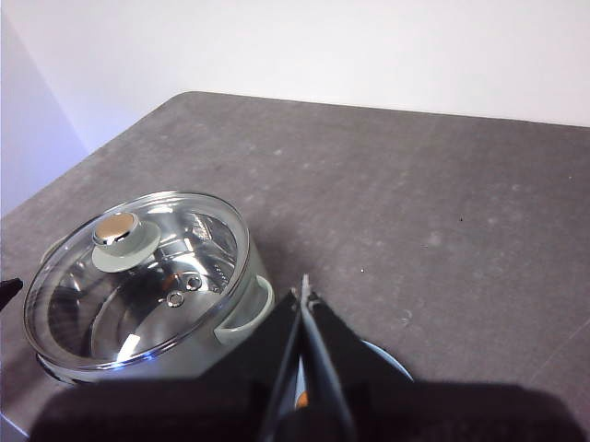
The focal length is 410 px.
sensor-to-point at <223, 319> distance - 387 mm
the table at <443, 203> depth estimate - 618 mm
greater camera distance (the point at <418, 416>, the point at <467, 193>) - the point at <467, 193>
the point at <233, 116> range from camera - 942 mm
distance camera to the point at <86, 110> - 1391 mm
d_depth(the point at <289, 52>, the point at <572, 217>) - 323 mm
